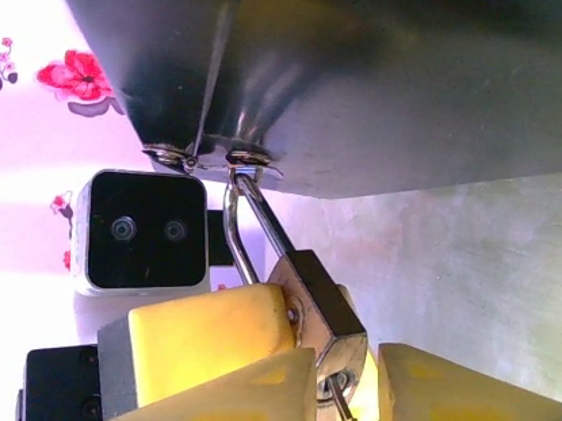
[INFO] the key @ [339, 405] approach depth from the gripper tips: 0.009 m
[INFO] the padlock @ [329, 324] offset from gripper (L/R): 0.003 m to the left
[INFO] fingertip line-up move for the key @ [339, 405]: 0.001 m to the left, 0.019 m down
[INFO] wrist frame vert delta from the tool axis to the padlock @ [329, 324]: 0.005 m up
